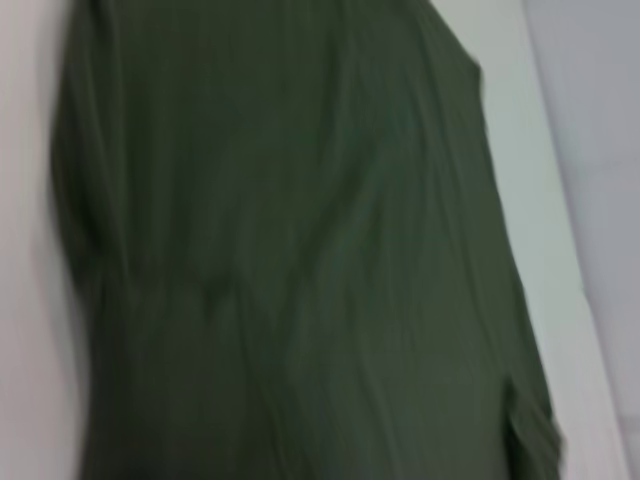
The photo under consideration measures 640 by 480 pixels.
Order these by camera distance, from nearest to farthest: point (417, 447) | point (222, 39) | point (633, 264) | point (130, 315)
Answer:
point (130, 315) < point (222, 39) < point (417, 447) < point (633, 264)

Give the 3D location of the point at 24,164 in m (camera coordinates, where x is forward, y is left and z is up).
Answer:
(0.206, 0.097, 0.027)

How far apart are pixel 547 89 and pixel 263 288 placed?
2.927ft

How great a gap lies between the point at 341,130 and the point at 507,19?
67.3cm

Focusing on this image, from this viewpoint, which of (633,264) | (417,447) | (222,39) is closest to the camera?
(222,39)

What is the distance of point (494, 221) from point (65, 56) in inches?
18.16

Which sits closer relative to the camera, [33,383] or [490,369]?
[33,383]

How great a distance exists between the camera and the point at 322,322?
317 millimetres

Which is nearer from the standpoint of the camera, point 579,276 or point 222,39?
point 222,39

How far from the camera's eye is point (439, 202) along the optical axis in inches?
19.65

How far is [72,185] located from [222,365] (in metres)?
0.091

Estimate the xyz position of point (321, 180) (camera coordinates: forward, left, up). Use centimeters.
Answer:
(35.6, -0.5, 3.7)

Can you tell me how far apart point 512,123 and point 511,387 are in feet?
1.326

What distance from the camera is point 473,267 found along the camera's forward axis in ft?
1.704

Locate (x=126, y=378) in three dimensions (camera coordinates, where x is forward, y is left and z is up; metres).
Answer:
(0.213, 0.065, -0.047)

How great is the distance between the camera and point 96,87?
0.237 meters

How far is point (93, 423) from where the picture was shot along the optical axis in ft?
0.652

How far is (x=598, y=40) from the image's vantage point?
989mm

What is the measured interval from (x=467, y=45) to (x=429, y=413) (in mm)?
476

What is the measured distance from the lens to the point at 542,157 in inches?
35.03

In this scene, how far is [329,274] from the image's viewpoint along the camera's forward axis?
336mm

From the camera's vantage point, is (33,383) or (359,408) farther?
(359,408)

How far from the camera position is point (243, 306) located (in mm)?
269
